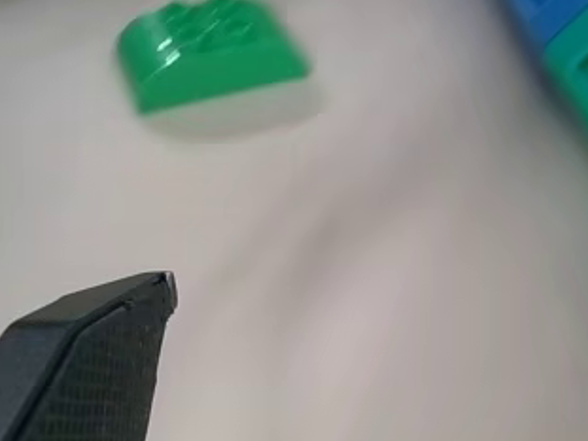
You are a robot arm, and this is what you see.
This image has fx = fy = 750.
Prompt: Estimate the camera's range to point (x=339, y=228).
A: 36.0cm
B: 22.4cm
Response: B

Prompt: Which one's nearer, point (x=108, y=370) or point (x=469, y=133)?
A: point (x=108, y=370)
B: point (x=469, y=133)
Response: A

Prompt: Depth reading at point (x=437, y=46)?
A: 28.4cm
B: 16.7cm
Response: A

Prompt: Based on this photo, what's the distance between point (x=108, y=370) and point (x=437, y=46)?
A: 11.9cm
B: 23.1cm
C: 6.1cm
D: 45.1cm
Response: B

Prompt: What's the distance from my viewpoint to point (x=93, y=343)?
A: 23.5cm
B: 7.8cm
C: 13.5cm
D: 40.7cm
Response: B

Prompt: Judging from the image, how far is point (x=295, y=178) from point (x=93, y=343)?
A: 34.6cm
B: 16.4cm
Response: B

